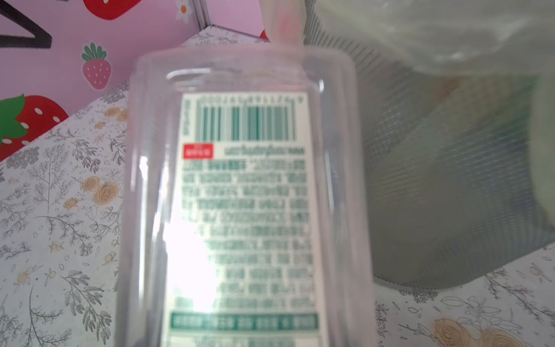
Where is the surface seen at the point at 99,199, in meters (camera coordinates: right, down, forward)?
(-0.274, 0.038, 0.358)

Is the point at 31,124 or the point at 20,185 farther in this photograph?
the point at 31,124

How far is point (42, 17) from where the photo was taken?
1.452 ft

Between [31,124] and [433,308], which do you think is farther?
[31,124]

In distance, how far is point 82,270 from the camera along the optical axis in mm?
293

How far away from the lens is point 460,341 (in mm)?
251

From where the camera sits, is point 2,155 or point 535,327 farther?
point 2,155

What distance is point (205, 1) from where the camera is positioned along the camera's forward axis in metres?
0.694

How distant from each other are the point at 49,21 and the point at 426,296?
29.07 inches

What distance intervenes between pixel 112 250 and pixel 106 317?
0.078m

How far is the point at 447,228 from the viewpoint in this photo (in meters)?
0.166

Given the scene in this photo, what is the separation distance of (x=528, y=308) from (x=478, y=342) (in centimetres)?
6.2

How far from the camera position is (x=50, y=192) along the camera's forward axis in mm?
371

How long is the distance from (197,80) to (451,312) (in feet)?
1.034

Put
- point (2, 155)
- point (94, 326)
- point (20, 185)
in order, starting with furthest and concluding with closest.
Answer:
point (2, 155)
point (20, 185)
point (94, 326)

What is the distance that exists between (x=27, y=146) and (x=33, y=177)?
93 millimetres

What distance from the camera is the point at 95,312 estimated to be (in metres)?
0.264

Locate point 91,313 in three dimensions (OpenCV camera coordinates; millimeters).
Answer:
(-214, 151, 264)

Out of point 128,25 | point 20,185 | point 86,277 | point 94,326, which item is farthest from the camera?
point 128,25

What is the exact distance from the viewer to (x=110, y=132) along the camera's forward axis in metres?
0.449

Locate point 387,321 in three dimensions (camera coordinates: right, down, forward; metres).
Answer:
(0.106, 0.137, 0.260)

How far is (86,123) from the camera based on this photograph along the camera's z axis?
469mm

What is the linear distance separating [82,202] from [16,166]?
0.190 meters
